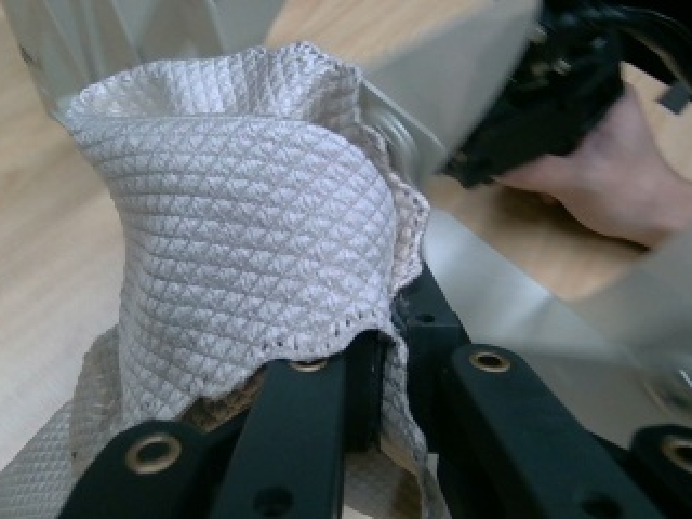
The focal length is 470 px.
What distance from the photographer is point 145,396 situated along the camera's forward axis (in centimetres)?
8.5

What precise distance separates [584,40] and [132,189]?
0.205 metres

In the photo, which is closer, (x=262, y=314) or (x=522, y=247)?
(x=262, y=314)

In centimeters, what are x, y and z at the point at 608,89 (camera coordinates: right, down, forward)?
(12.0, -7.8, 21.9)

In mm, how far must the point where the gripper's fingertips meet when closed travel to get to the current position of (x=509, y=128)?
149

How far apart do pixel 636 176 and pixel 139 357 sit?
0.270m

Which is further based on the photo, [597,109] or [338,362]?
[597,109]

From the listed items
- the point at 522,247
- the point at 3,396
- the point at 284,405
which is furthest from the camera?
the point at 522,247

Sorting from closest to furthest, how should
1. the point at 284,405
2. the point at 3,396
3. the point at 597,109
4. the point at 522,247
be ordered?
the point at 284,405, the point at 3,396, the point at 597,109, the point at 522,247

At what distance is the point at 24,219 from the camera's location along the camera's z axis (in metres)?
0.221

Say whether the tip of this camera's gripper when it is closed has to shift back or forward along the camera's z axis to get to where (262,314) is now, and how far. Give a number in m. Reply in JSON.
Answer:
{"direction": "back", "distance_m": 0.034}

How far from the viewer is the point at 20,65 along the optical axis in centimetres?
26.7

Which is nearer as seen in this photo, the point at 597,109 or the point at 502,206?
the point at 597,109

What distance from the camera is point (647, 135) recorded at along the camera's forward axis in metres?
0.255

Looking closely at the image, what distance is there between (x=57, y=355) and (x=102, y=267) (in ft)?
0.149

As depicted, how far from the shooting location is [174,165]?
82 millimetres

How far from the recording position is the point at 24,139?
24.3cm

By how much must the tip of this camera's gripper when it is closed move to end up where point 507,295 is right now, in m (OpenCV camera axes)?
(0.086, 0.012, 0.154)

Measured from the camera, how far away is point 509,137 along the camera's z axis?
9.00 inches

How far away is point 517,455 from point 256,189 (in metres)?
0.056

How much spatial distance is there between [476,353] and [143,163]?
6.7cm

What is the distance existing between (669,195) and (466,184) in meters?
0.125

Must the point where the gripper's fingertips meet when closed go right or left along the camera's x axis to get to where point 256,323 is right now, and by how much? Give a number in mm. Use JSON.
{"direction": "left", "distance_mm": 20}

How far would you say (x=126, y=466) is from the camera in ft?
0.178

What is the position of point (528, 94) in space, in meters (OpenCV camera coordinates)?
(0.085, -0.078, 0.224)

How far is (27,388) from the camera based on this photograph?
186mm

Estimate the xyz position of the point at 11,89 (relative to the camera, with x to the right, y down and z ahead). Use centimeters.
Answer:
(-19.1, -9.7, 25.7)
